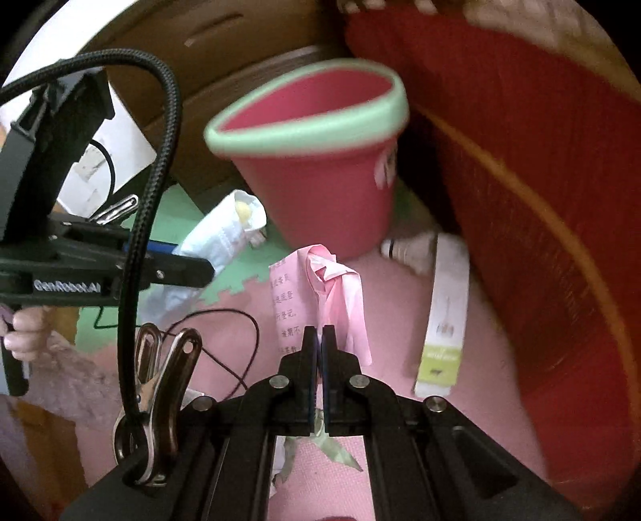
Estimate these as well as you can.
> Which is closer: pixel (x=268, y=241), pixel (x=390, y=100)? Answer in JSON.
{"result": "pixel (x=390, y=100)"}
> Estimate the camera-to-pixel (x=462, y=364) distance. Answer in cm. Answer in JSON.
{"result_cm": 21}
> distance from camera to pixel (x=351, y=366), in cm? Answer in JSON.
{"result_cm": 9}
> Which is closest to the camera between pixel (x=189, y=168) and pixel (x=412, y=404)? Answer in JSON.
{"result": "pixel (x=412, y=404)"}
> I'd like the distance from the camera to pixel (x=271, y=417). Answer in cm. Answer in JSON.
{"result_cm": 6}
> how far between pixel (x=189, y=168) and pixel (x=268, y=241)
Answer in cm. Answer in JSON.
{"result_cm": 20}
